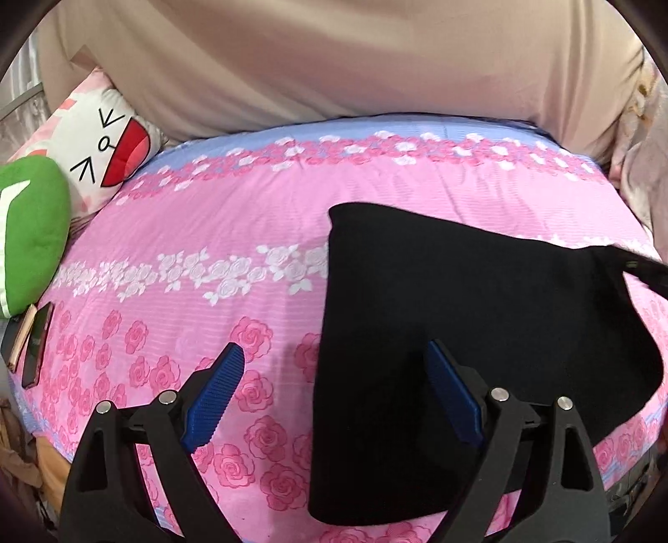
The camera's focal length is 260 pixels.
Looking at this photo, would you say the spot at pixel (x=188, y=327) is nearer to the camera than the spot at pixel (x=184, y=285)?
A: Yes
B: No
A
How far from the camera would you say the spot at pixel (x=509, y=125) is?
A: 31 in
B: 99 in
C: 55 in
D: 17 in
D
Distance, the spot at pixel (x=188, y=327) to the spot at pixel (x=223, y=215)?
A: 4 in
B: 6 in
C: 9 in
B
